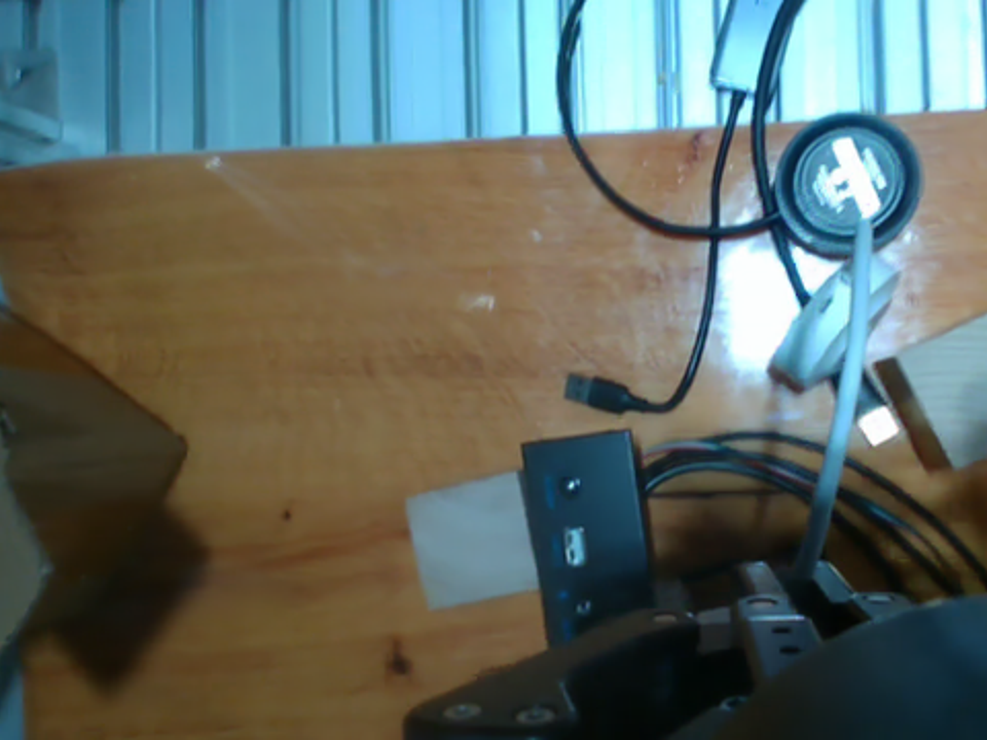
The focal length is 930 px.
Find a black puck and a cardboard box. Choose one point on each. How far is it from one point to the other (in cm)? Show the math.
Black puck: pixel (850, 167), depth ≈ 39.0 cm
Cardboard box: pixel (68, 455), depth ≈ 36.6 cm
Difference in the image plane ≈ 33.4 cm
Depth difference = 39.0 - 36.6 = 2.4 cm
Straight-line distance = sqrt(difference in the image plane^2 + depth difference^2) = sqrt(33.4^2 + 2.4^2) = 33.5 cm
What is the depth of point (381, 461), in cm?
43.4
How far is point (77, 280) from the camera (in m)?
0.451
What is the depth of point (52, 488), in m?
0.357
